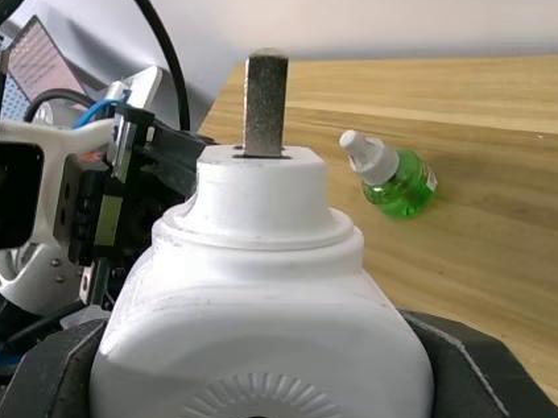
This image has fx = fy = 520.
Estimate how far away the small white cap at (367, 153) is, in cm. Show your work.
True size ≈ 4.5 cm
Edge pixels: (345, 131), (391, 177)
Apparent size = √((391 - 345)² + (177 - 131)²) = 65 px
Depth = focal length · true size / apparent size = 520 · 4.5 / 65 = 36.0 cm
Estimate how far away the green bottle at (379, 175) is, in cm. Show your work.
True size ≈ 3.9 cm
Edge pixels: (363, 192), (404, 151)
Apparent size = √((404 - 363)² + (192 - 151)²) = 58 px
Depth = focal length · true size / apparent size = 520 · 3.9 / 58 = 35.0 cm
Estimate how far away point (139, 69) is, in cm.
91.3
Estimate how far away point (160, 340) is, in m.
0.076
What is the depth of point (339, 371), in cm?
7.7
